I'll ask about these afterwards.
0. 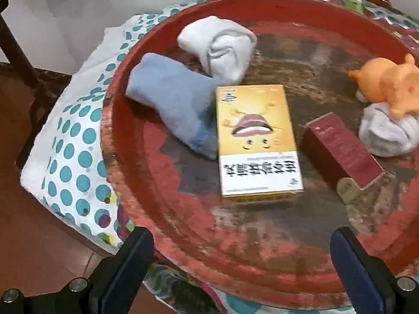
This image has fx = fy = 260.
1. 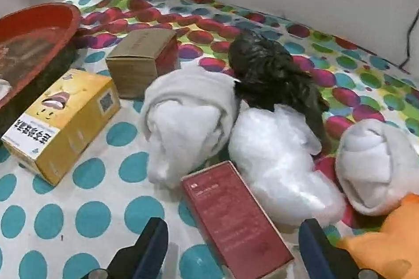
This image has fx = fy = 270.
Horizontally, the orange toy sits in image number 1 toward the right.
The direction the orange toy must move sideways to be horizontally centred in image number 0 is left.
